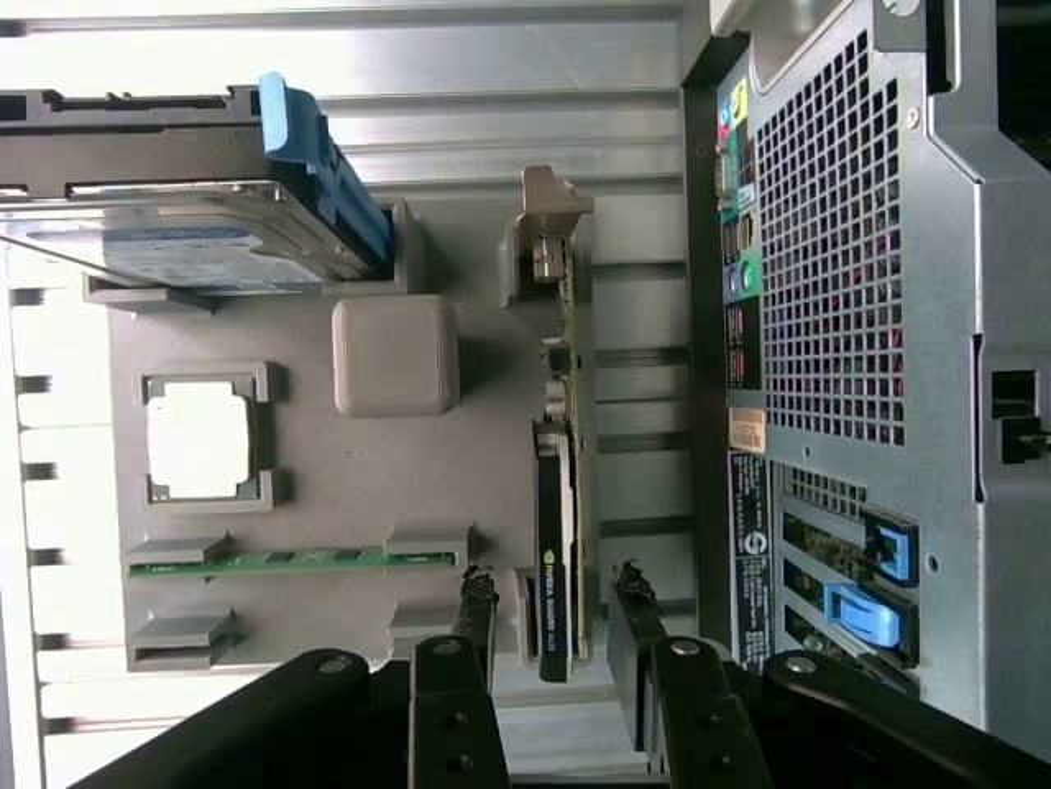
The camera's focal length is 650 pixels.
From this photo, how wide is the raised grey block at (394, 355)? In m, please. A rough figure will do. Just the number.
0.03

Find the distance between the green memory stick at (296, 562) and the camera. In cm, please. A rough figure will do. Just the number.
27

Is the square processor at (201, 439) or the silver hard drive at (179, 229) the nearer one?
silver hard drive

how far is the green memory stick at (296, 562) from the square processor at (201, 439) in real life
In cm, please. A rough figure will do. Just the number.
7

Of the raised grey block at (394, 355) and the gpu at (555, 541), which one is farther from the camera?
gpu

